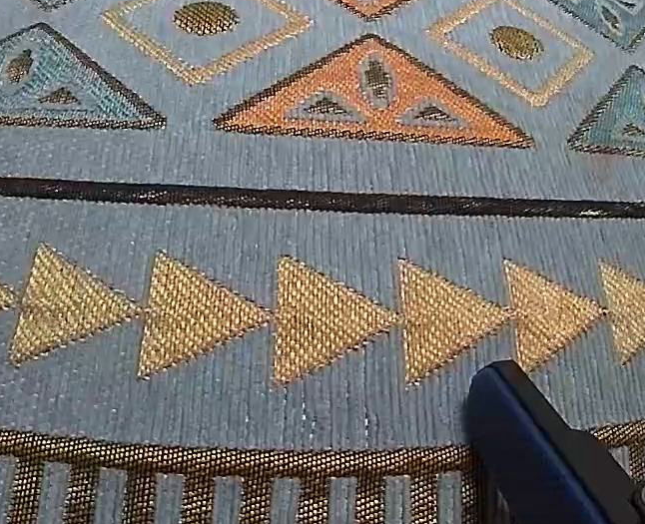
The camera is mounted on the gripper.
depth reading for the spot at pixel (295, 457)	111 millimeters
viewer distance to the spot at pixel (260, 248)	132 millimeters
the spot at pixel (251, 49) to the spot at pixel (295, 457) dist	109 millimeters
